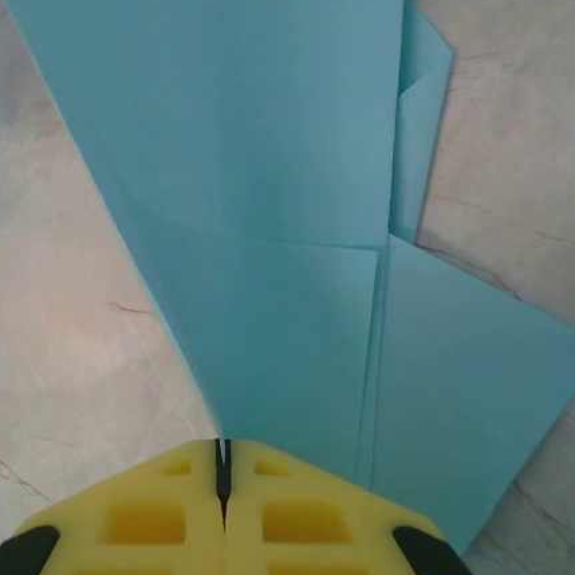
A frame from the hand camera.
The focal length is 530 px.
Give the up/down error between the gripper's forward axis and the paper plane at x=249, y=148, measured in the wrist camera view. Round it. Up 5 cm
